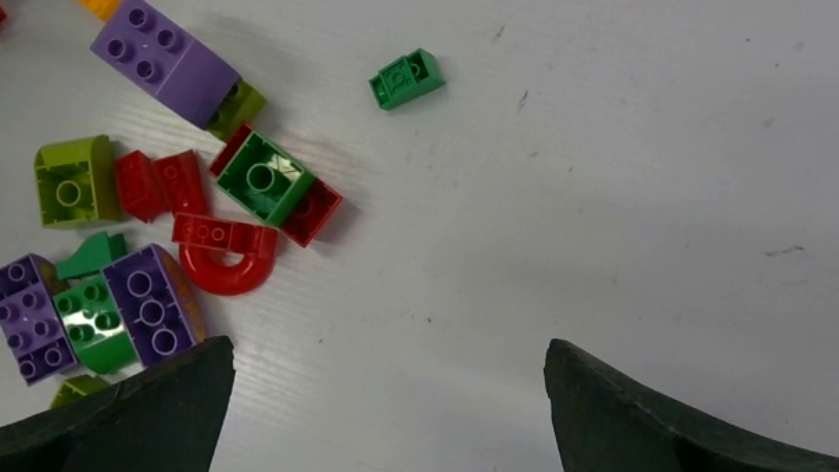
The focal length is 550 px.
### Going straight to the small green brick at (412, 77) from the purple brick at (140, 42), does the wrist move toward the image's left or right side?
right

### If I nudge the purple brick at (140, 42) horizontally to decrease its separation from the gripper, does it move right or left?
right

